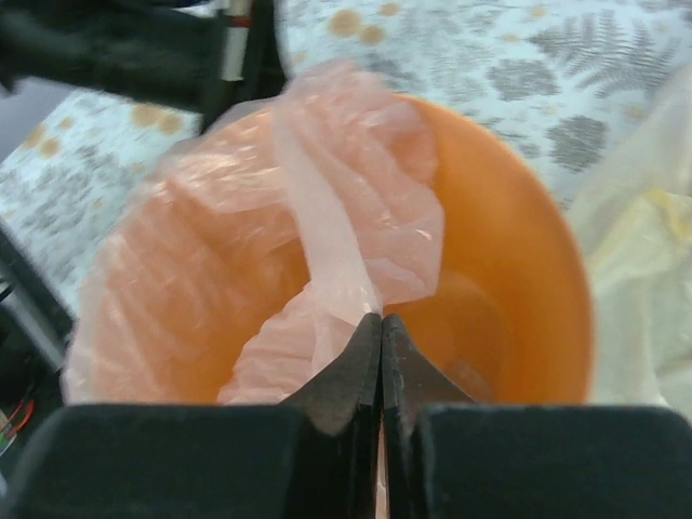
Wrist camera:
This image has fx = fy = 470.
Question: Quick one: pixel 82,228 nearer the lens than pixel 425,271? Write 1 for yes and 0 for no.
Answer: 0

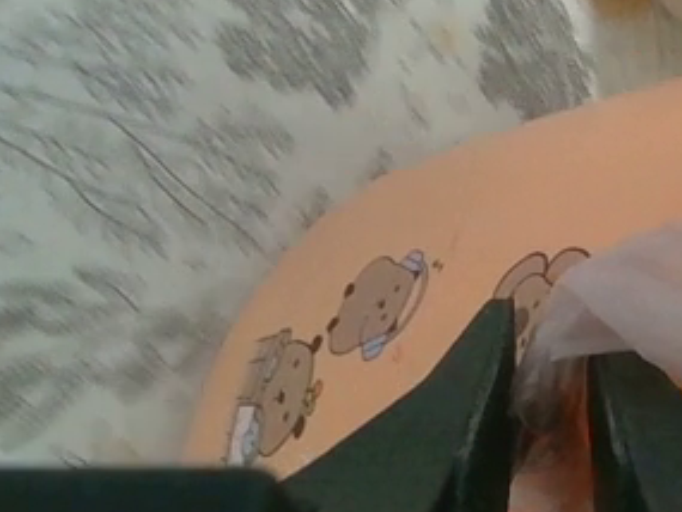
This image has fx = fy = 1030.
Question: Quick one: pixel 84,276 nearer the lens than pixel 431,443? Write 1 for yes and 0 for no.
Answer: 0

